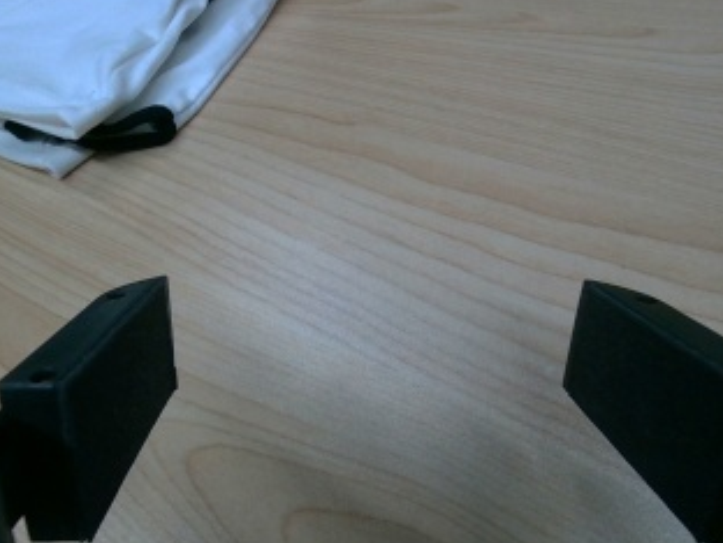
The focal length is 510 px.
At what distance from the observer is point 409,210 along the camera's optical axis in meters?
0.166

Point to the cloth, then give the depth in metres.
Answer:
(52, 63), 0.218 metres

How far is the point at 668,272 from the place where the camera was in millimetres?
142

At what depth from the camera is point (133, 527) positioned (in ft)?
0.375

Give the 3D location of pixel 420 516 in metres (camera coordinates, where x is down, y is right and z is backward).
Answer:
(0.054, 0.013, -0.111)

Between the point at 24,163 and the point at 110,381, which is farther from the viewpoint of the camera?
the point at 24,163

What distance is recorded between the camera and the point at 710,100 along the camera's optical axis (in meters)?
0.182

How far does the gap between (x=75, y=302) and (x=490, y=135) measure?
15.2 cm

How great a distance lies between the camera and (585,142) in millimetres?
176

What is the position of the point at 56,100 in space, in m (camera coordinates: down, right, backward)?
(-0.068, -0.122, -0.191)

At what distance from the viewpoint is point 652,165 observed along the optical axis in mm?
167

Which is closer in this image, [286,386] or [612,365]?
[612,365]

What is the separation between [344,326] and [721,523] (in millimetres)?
91

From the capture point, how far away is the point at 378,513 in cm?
11.2

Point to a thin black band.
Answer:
[121,131]

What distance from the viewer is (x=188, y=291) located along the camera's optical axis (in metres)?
0.155

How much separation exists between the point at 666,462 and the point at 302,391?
81 millimetres

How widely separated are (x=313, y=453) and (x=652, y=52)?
19.6 cm
